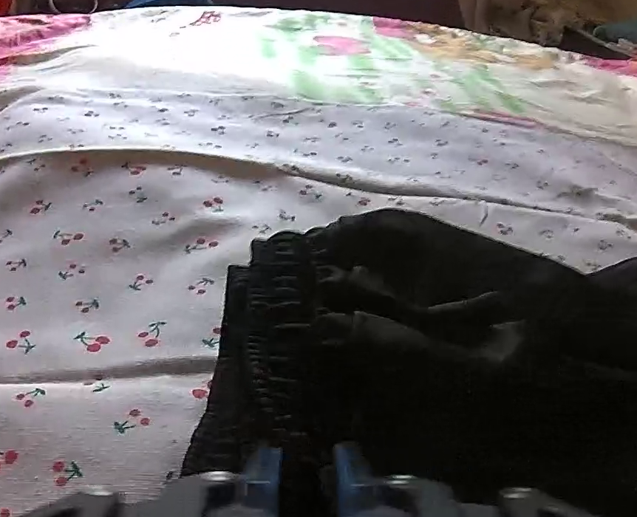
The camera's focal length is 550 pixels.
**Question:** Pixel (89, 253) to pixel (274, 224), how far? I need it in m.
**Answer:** Roughly 0.108 m in a straight line.

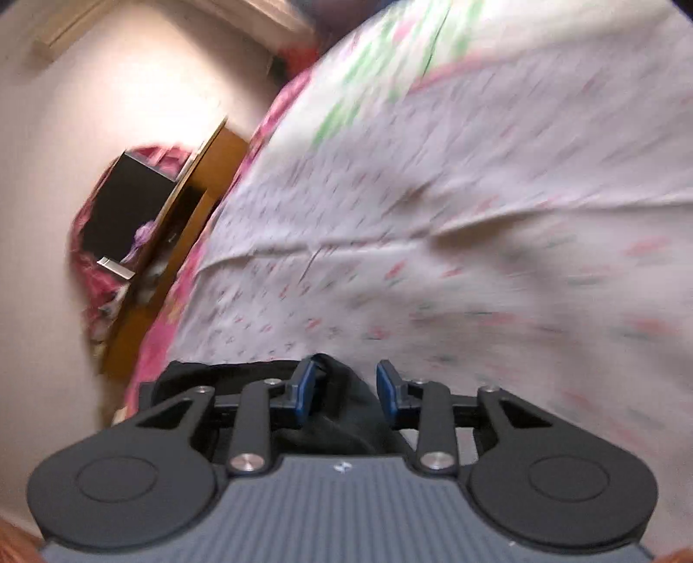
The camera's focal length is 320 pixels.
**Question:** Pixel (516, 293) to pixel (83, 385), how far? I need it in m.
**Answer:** Roughly 2.016 m in a straight line.

